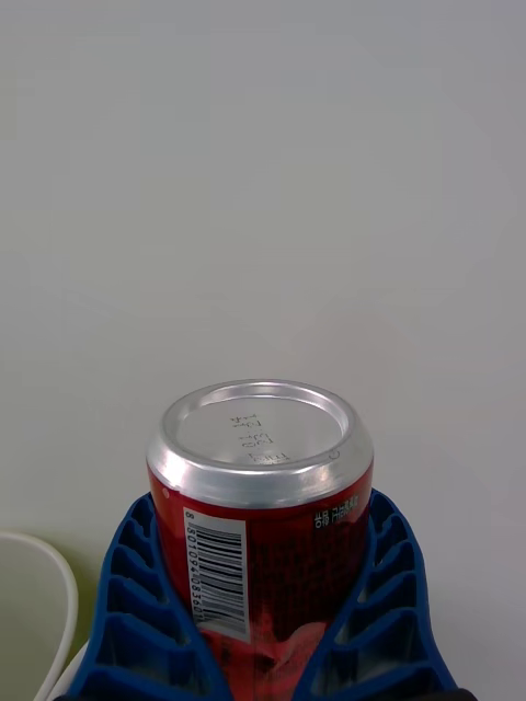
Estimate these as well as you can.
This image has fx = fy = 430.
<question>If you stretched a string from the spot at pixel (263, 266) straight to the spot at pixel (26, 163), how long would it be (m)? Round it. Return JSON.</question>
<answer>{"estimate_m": 0.14}</answer>
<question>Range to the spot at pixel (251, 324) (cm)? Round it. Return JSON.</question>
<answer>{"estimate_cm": 24}</answer>
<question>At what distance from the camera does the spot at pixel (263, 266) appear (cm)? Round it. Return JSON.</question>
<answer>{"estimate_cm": 22}</answer>
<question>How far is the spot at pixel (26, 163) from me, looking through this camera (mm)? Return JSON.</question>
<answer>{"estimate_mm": 232}</answer>
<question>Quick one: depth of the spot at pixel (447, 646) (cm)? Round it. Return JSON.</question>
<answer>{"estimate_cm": 30}</answer>
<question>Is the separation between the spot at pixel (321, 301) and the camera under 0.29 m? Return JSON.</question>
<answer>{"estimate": true}</answer>
